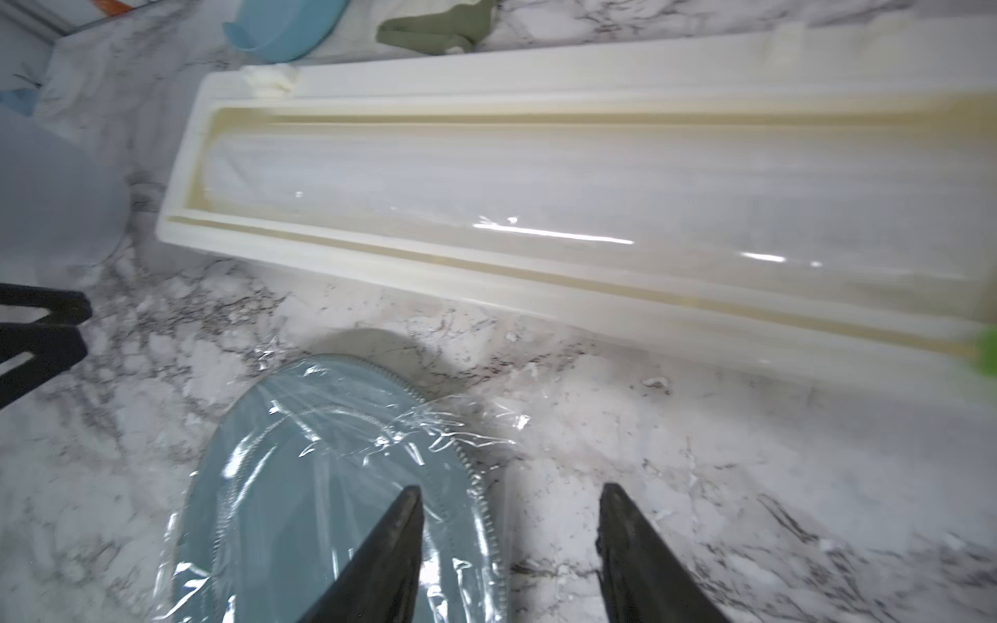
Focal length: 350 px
- Is the plastic wrap at x=334, y=433 rightward of where the gripper currently is? Write 1 for yes and 0 for no.
- 0
